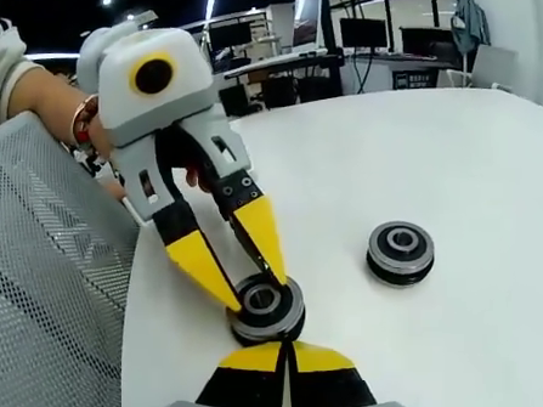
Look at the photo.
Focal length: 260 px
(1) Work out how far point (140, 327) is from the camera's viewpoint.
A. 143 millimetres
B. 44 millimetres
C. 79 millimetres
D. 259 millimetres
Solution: A. 143 millimetres
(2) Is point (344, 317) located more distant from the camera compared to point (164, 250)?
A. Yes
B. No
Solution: B. No
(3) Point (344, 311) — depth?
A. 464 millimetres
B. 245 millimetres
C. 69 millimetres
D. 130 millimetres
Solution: D. 130 millimetres
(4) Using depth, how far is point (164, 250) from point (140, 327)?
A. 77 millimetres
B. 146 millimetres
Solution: A. 77 millimetres
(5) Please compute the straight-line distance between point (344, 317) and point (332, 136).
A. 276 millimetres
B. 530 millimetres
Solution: A. 276 millimetres
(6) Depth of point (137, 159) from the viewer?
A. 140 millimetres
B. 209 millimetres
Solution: A. 140 millimetres
